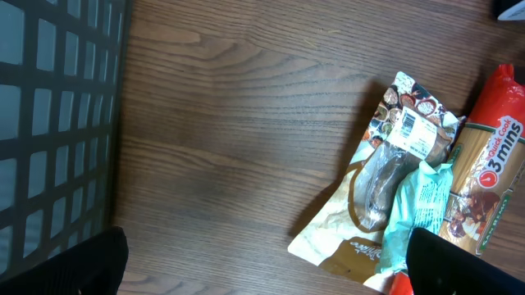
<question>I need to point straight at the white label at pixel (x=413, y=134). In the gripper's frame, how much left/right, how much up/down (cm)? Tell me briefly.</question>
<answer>Shift 15.1cm right and 3.3cm down.</answer>
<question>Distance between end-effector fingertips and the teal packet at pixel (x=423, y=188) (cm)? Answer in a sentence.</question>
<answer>From the fingertips, the distance to the teal packet comes to 23.0cm.</answer>
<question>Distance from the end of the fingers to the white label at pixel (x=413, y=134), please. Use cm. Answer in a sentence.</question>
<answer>The straight-line distance between the gripper tips and the white label at pixel (x=413, y=134) is 23.5cm.</answer>
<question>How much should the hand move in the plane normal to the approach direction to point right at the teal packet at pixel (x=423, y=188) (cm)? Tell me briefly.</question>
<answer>It's 15.9cm right and 7.9cm down in the gripper's frame.</answer>
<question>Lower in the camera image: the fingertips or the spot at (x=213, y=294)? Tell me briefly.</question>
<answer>The spot at (x=213, y=294) is lower in the camera image.</answer>
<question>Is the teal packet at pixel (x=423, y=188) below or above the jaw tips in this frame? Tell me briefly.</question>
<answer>The teal packet at pixel (x=423, y=188) appears above the jaw tips in the frame.</answer>
